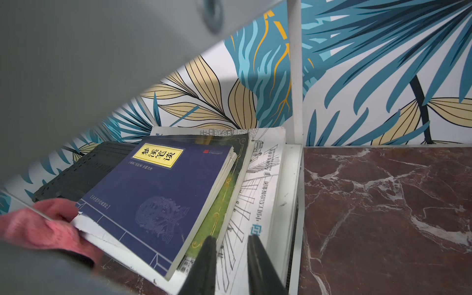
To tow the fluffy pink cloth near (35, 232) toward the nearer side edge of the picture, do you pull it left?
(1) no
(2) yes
2
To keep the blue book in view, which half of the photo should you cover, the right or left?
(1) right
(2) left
1
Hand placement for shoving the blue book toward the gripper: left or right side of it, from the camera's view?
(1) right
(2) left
2
